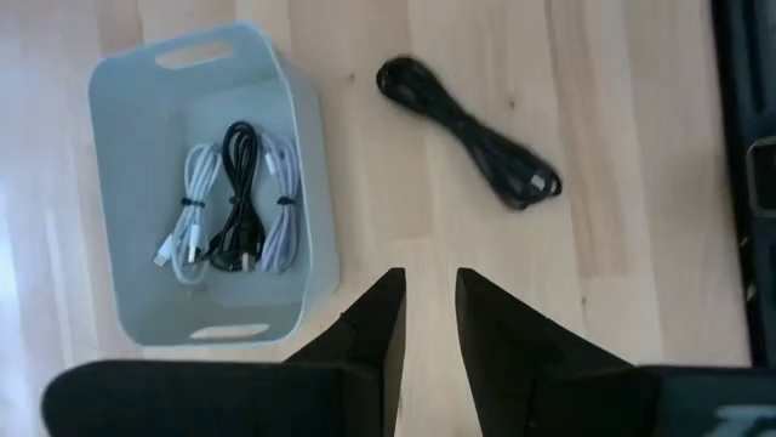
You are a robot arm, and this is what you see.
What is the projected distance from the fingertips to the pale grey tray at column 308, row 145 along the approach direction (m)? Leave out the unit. 0.178
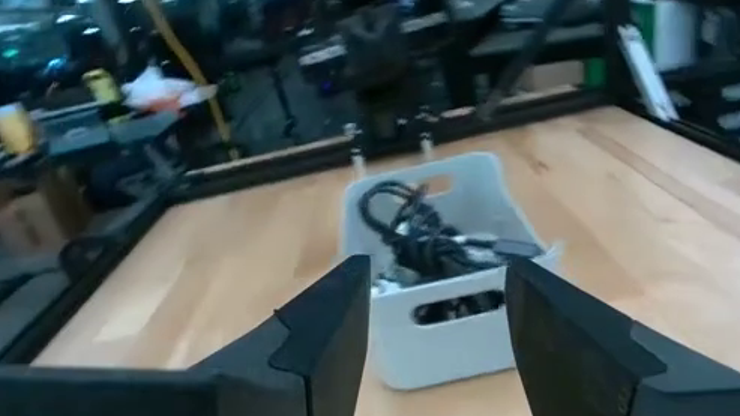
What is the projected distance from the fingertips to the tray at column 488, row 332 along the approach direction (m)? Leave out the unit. 0.159
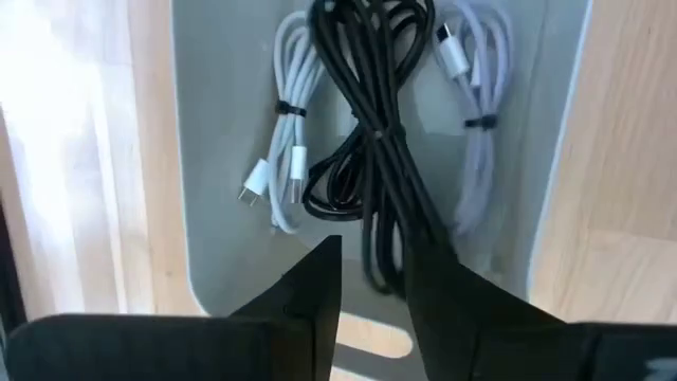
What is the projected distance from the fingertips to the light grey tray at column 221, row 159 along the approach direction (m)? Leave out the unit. 0.056
